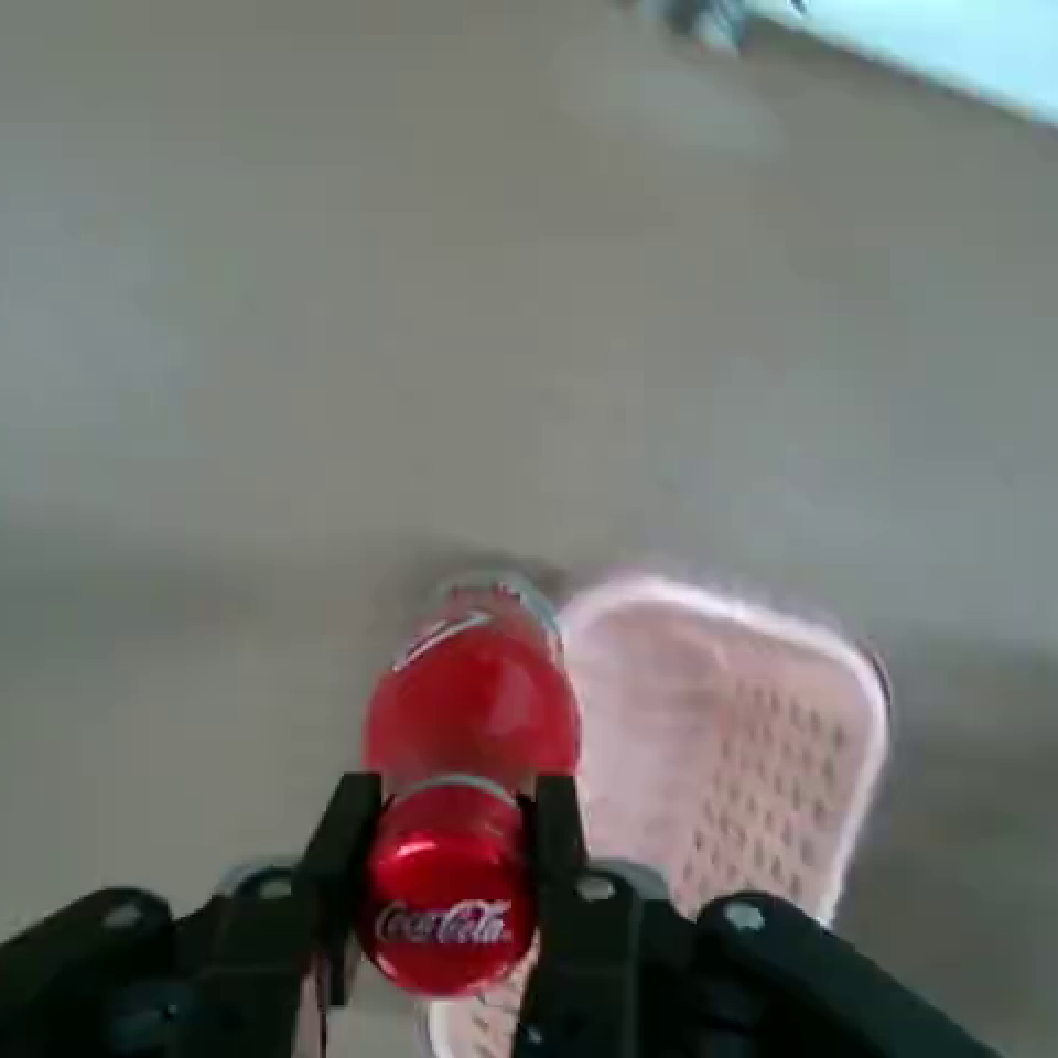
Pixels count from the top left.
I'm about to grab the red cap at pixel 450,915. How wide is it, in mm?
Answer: Roughly 23 mm
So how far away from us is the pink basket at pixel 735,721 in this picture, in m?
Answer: Roughly 0.600 m
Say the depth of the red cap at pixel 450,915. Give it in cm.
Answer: Roughly 11.8 cm
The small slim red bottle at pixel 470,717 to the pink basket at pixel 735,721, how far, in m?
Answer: Roughly 0.475 m
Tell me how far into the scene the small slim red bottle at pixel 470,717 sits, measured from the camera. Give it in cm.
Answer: Roughly 16.6 cm
